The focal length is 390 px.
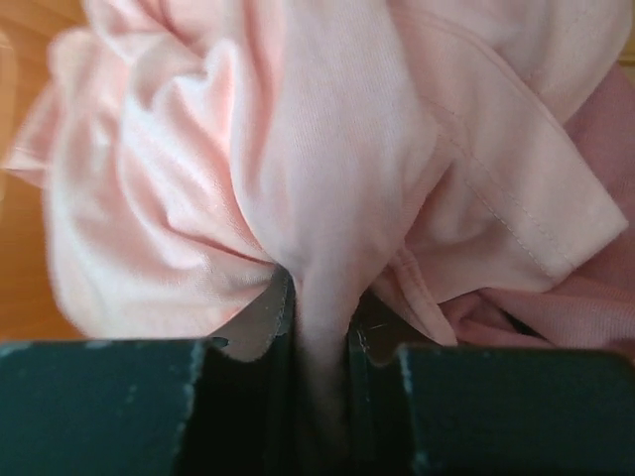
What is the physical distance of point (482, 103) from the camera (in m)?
0.128

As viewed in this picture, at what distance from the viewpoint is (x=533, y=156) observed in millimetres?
127

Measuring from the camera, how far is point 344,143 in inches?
4.56

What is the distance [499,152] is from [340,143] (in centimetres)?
5.4

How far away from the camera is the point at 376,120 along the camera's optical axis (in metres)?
0.117

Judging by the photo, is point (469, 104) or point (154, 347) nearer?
point (154, 347)

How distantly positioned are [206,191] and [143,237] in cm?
3.6

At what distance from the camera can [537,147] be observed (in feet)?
0.416

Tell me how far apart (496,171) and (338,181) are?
0.176 ft

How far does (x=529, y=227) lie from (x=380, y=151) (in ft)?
0.180

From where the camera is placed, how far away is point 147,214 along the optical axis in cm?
14.9

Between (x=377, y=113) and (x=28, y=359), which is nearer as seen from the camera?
(x=28, y=359)

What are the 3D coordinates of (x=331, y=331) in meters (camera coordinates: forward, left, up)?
(0.092, -0.002, -0.022)

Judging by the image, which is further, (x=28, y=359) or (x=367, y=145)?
(x=367, y=145)

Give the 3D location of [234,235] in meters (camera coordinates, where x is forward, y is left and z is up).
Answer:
(0.137, 0.031, 0.002)

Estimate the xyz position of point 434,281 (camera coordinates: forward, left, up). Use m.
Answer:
(0.137, -0.040, -0.015)

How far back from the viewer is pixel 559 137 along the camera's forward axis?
12.6 centimetres

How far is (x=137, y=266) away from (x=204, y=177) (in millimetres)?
45

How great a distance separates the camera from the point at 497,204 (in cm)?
12.6

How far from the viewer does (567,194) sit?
0.127 m

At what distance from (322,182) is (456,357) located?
0.284 ft
